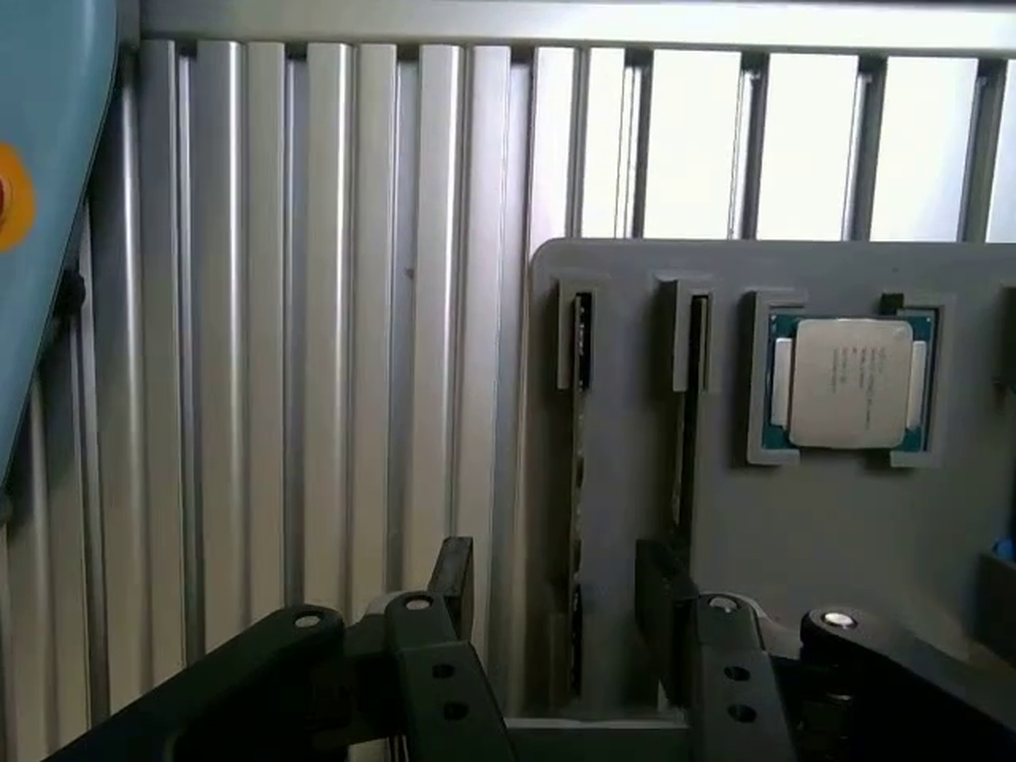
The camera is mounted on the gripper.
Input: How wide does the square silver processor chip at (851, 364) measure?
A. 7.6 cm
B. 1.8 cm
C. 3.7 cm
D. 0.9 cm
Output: C
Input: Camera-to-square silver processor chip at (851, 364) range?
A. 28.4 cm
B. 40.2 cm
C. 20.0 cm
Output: C
